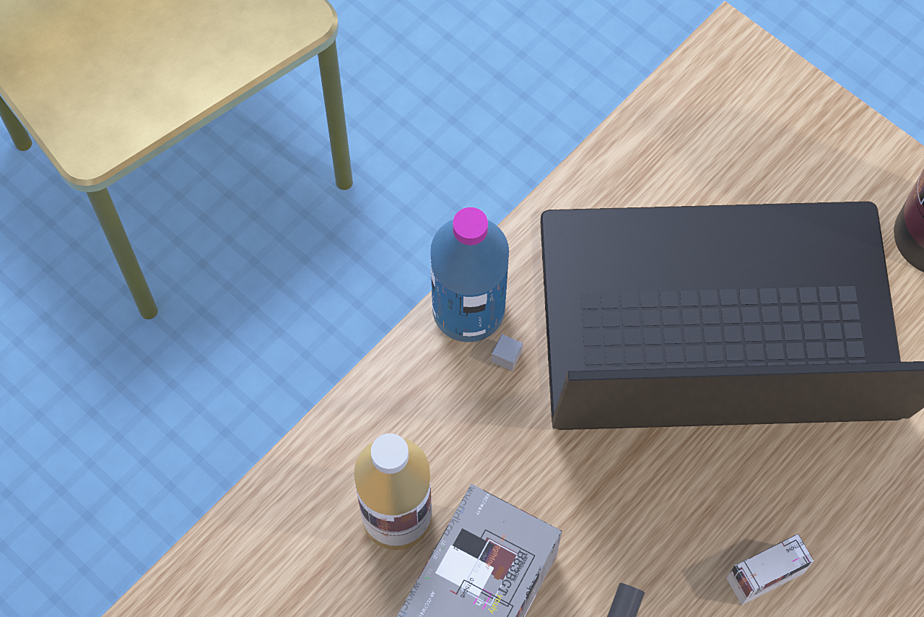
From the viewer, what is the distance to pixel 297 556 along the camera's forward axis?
145.4 centimetres

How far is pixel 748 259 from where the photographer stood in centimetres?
156.0

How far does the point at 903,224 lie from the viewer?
61.11 inches

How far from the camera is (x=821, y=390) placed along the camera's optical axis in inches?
53.74

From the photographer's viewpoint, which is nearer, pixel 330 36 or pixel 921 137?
pixel 330 36

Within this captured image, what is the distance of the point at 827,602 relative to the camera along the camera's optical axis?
4.721 ft

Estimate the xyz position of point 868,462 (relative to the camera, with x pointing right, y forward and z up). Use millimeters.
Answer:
(375, 1491, -141)

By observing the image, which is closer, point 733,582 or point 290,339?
point 733,582

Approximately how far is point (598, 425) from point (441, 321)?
0.177m

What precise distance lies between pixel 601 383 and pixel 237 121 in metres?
1.516

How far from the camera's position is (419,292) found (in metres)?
2.573

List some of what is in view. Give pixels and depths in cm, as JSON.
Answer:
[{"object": "bottle", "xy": [394, 492], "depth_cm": 132.7}]

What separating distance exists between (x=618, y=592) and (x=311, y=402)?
125.3cm

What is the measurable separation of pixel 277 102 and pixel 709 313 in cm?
134.2

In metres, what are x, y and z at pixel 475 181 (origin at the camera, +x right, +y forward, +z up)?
(0.022, 2.653, 0.208)

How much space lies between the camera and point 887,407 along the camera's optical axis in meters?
1.444

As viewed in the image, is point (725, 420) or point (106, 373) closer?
point (725, 420)

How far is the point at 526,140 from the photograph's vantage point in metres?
2.685
